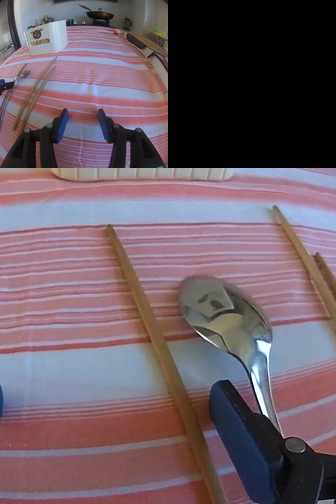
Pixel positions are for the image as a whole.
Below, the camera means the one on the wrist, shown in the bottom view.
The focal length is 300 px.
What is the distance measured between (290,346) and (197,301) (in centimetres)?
5.5

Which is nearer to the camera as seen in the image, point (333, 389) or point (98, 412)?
point (98, 412)

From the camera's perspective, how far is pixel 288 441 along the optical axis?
82mm

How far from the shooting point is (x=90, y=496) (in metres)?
0.095

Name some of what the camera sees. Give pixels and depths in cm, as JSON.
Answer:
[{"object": "spoon", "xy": [228, 312], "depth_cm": 13.9}, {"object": "single chopstick", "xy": [155, 342], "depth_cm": 13.2}]

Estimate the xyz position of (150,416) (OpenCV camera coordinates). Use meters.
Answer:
(-0.006, 0.032, 0.116)

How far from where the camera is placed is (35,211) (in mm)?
163

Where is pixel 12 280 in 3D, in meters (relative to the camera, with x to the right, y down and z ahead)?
(-0.078, -0.028, 0.135)

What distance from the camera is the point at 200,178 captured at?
0.215 meters

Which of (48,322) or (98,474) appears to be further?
(48,322)

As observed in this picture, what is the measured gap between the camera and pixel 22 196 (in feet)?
0.558

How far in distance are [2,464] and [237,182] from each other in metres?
0.255

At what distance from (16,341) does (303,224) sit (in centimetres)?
22.1

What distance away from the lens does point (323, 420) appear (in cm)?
12.8

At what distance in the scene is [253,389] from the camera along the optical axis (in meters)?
0.121

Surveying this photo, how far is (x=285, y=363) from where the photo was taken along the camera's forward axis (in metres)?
0.140

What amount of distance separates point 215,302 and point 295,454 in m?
0.085

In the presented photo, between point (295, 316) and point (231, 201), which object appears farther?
point (231, 201)
